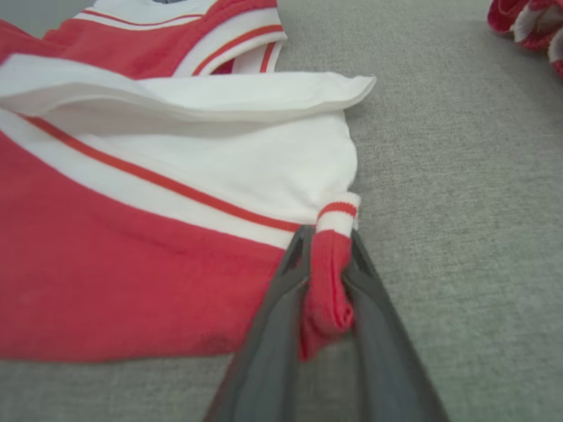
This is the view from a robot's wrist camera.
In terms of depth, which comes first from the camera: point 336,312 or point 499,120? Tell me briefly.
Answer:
Looks like point 336,312.
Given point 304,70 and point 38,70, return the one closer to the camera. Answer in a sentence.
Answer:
That would be point 38,70.
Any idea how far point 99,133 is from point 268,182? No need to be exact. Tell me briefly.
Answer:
Estimated: 7 cm.
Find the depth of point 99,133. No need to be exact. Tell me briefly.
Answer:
12 cm from the camera.
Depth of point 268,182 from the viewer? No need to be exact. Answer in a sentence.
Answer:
I'd say 11 cm.
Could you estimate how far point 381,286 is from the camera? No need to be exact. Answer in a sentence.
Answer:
I'd say 7 cm.
